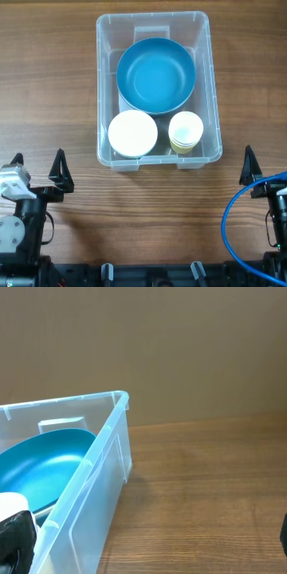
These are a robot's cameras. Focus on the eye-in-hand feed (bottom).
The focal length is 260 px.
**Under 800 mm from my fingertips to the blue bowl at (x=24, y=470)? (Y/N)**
Y.

